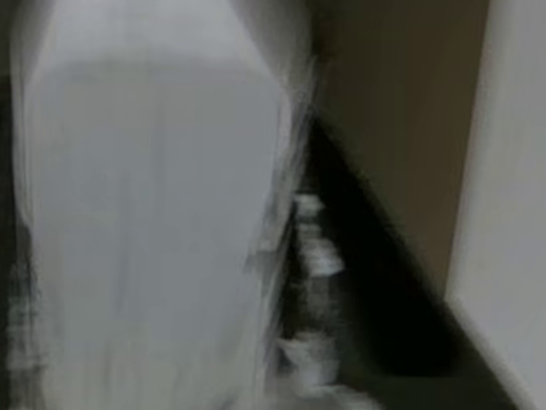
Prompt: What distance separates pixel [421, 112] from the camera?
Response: about 16.5 centimeters

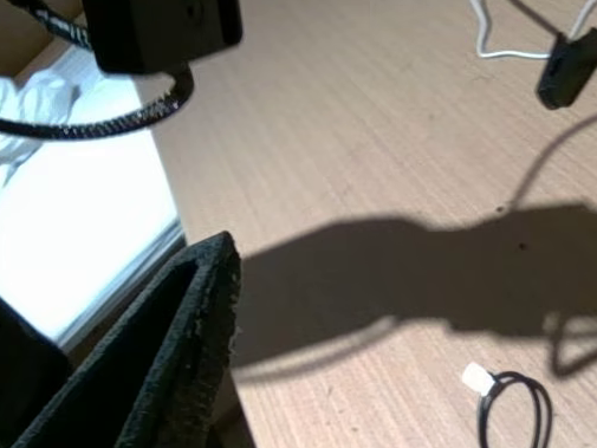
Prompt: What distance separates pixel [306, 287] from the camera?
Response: about 56.9 centimeters

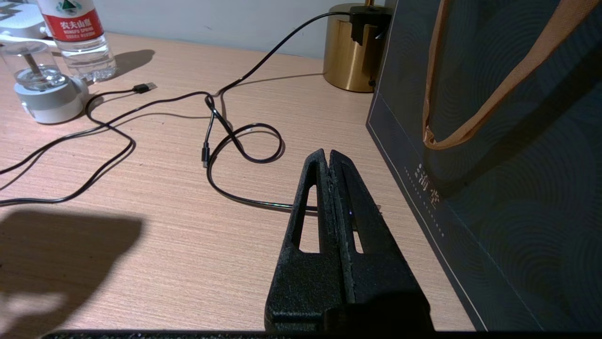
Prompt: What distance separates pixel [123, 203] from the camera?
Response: about 29.3 centimeters

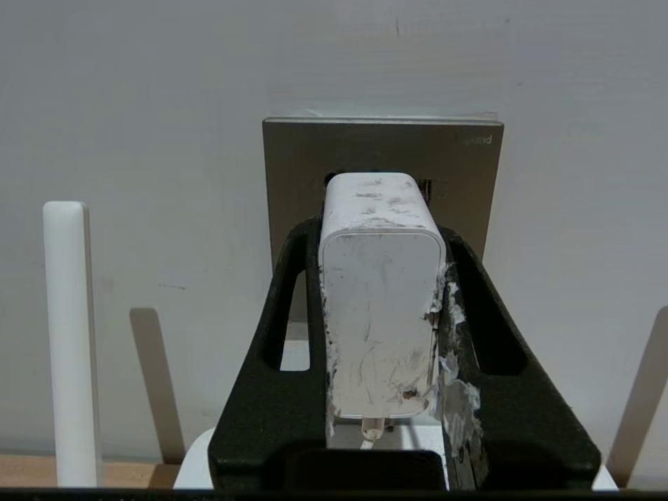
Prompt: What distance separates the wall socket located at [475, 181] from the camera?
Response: about 18.6 centimeters

